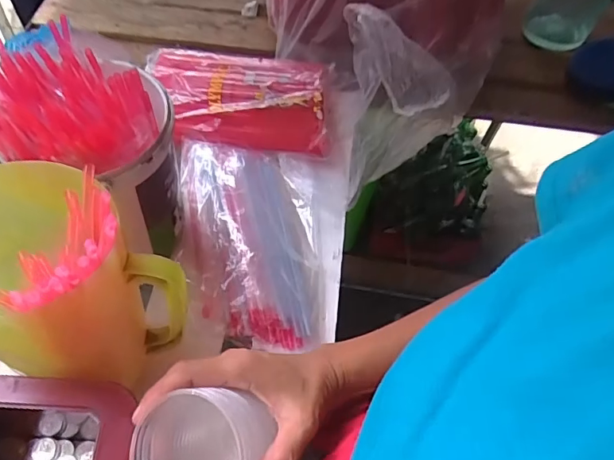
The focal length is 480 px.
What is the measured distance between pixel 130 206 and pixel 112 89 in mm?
108

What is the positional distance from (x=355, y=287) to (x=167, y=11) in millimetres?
797

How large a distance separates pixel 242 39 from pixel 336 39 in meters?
0.20

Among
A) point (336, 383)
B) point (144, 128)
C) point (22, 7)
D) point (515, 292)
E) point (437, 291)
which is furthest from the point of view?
point (22, 7)

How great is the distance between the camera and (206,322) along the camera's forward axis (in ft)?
1.76

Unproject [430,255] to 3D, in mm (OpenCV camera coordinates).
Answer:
(316, 68, 1315)

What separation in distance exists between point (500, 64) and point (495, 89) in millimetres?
45

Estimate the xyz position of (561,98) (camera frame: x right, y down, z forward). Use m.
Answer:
(0.406, -0.211, 0.851)

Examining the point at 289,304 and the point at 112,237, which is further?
the point at 289,304

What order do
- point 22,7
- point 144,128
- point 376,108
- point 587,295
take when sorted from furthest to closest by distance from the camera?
1. point 22,7
2. point 376,108
3. point 144,128
4. point 587,295

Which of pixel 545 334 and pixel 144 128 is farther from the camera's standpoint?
pixel 144 128

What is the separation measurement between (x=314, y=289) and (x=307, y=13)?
45.6 centimetres

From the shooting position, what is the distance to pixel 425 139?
2.476 feet

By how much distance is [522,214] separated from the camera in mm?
1630

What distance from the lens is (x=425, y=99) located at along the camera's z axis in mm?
696

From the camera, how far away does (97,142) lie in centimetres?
37.4

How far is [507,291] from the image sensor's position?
0.793 ft

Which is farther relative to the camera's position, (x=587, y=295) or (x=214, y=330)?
(x=214, y=330)

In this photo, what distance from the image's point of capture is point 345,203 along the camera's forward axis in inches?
26.11

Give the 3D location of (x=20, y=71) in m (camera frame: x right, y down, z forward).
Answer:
(-0.254, -0.141, 0.404)

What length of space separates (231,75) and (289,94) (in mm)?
95

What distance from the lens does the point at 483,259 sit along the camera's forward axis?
1382 mm

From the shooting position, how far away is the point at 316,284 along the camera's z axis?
58.8 cm
